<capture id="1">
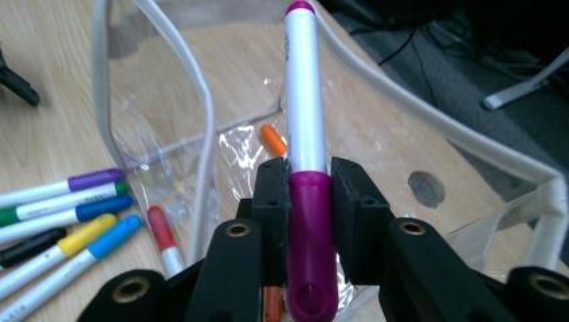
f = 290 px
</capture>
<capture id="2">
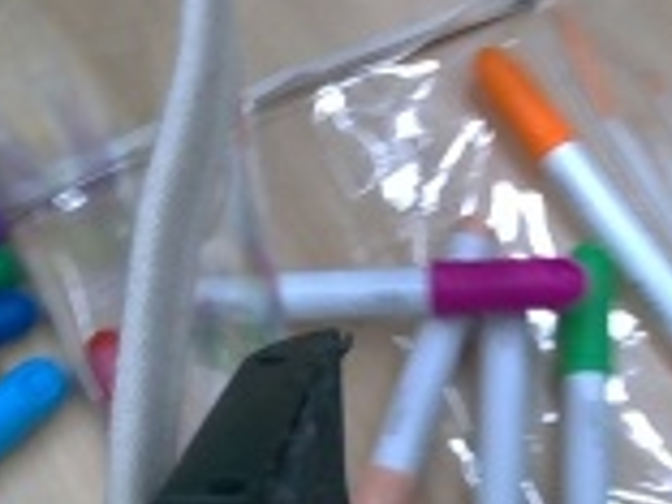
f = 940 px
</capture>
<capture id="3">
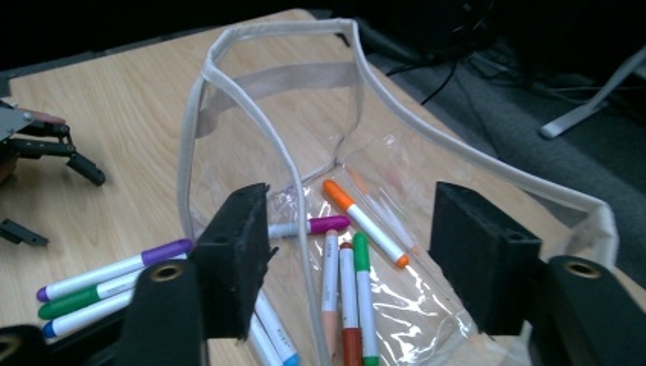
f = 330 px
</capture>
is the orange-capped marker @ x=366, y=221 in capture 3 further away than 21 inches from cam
No.
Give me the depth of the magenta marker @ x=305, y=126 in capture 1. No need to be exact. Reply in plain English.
The magenta marker @ x=305, y=126 in capture 1 is at a depth of 4 inches.
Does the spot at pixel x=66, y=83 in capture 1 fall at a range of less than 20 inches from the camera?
Yes.
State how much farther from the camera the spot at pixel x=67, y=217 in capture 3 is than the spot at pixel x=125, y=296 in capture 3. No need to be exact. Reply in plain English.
The difference in camera distance, the spot at pixel x=67, y=217 in capture 3 minus the spot at pixel x=125, y=296 in capture 3, is 2 inches.
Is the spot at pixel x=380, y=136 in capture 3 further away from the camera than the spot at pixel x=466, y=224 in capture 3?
Yes.
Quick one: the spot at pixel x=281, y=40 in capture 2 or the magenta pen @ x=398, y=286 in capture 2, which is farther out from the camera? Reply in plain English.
Comparing how far the magenta pen @ x=398, y=286 in capture 2 and the spot at pixel x=281, y=40 in capture 2 are from the camera, the farther is the spot at pixel x=281, y=40 in capture 2.
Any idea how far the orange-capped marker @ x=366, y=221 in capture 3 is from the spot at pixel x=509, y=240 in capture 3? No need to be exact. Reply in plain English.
The spot at pixel x=509, y=240 in capture 3 lies at a distance from the orange-capped marker @ x=366, y=221 in capture 3 of about 12 inches.
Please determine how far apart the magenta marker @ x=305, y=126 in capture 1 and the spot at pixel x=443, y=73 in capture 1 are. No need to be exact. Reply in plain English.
Taking depth into account, the magenta marker @ x=305, y=126 in capture 1 and the spot at pixel x=443, y=73 in capture 1 are 67 inches apart.
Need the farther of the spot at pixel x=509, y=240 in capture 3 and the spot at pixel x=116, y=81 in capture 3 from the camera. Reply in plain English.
Of the spot at pixel x=509, y=240 in capture 3 and the spot at pixel x=116, y=81 in capture 3, the one with the larger depth is the spot at pixel x=116, y=81 in capture 3.
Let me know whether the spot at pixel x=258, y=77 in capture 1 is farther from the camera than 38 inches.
No.
